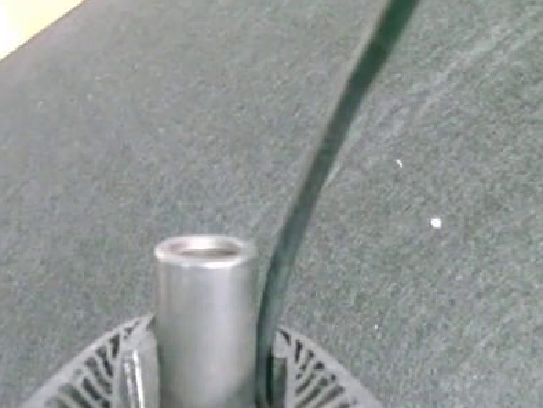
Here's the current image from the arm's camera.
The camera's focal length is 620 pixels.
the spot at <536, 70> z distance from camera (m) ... 0.202
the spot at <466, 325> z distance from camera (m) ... 0.175
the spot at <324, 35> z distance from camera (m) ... 0.242
